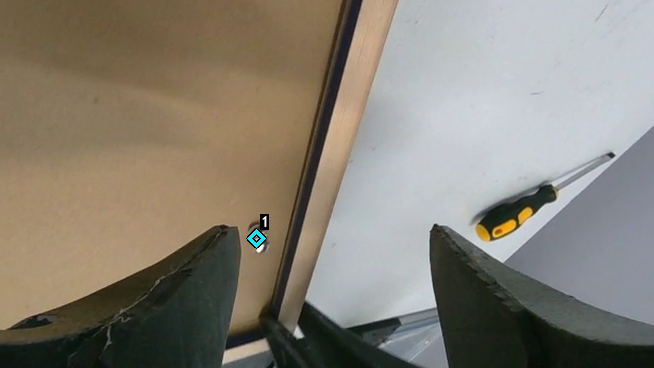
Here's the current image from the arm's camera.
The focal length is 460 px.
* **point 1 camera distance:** 10 inches
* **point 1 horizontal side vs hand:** Left
